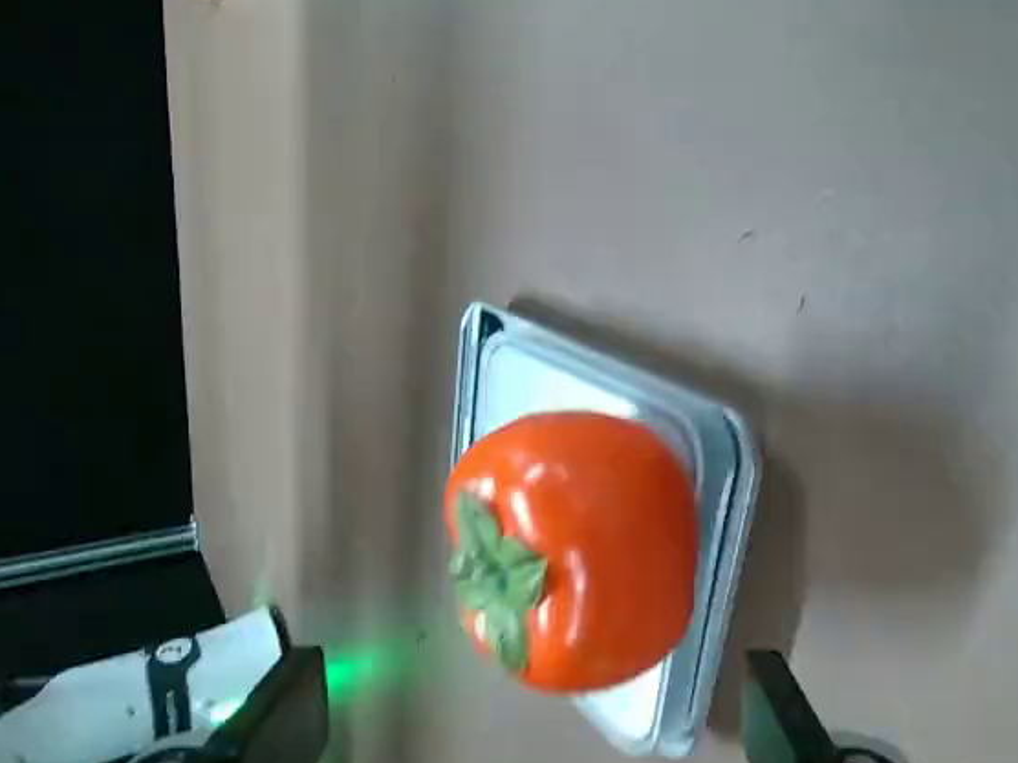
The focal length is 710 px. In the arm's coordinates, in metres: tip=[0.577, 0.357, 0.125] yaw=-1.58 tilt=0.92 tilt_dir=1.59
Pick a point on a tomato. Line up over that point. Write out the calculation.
Tomato: pixel (575, 551)
Where the gripper would land: (851, 542)
Error right in the picture ~ -0.024 m
Error up in the picture ~ 0.012 m
Picture right, in the arm's axes = (cos(yaw), sin(yaw)) = (cos(-1.58), sin(-1.58)) = (-0.009, -1.000)
Picture up, in the arm's axes = (-sin(yaw), cos(yaw)) = (1.000, -0.009)
Move = error right * picture right + error up * picture up = -0.024 * (-0.009, -1.000) + 0.012 * (1.000, -0.009) = (0.012, 0.024) m
Goal = tip + move = (0.577, 0.357) + (0.012, 0.024) = (0.589, 0.381) m
Length of the move = sqrt(0.012**2 + 0.024**2) = 0.027 m
Already lined up (within 0.02 m)? 0.027 >= 0.02, so no
